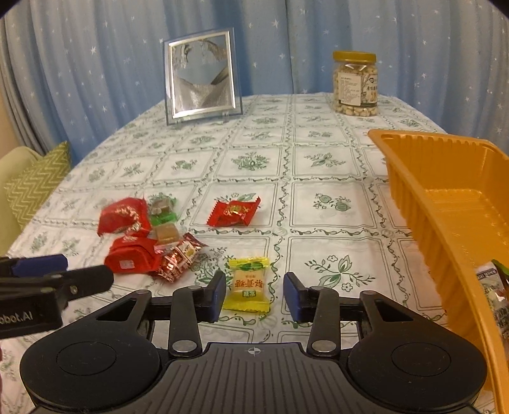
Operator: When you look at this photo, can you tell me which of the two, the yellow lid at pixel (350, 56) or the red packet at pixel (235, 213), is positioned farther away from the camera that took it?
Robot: The yellow lid.
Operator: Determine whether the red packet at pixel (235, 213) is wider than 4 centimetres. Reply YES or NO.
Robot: NO.
